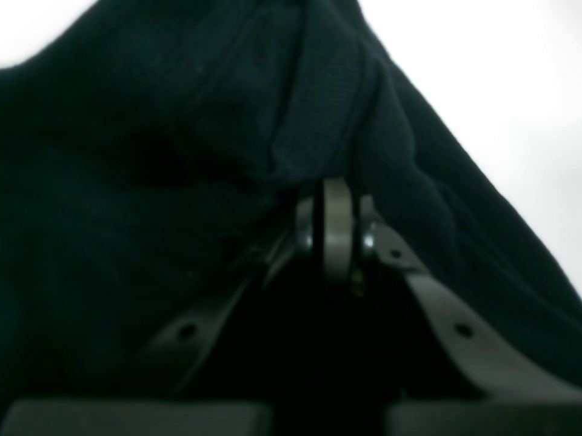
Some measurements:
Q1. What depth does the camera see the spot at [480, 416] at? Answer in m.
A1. about 0.037 metres

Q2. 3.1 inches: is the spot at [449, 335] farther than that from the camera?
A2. no

